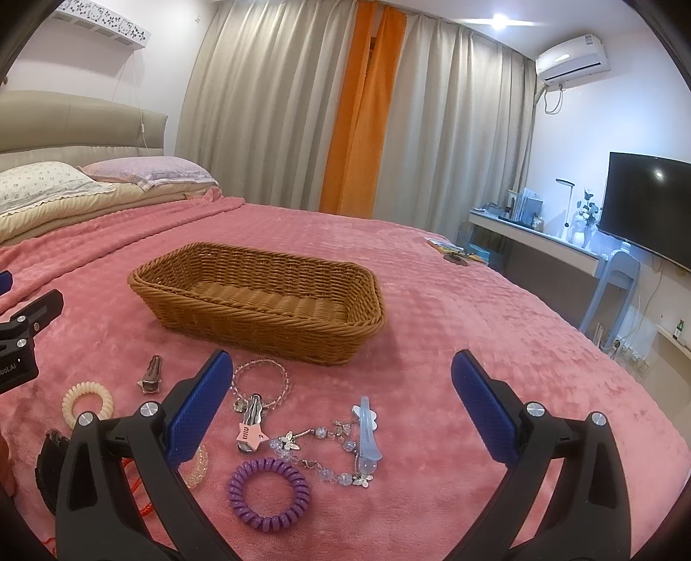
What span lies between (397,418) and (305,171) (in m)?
2.00

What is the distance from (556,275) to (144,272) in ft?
6.67

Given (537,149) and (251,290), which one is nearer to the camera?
(251,290)

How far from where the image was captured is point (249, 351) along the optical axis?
256 millimetres

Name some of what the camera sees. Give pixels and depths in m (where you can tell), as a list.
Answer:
- bed [453,310]: 0.445 m
- jewelry [301,435]: 0.174 m
- empty basket [259,302]

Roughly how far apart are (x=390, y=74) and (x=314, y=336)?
2319 mm

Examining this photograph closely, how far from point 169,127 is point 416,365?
97.01 inches

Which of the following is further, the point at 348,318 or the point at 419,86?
the point at 419,86

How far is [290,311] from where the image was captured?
13.35 inches

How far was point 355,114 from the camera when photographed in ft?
5.78

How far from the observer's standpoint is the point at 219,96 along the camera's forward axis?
1670 mm

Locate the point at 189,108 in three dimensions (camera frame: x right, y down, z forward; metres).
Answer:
(-1.376, -1.528, 1.694)

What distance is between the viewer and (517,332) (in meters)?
0.40

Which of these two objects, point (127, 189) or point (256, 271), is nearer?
point (256, 271)

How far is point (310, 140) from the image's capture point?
6.045 ft

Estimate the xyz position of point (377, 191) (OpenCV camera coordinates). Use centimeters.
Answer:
(26.6, -71.5, 204.3)

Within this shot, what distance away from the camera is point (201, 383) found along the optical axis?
0.08 metres

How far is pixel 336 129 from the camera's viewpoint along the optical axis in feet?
6.00
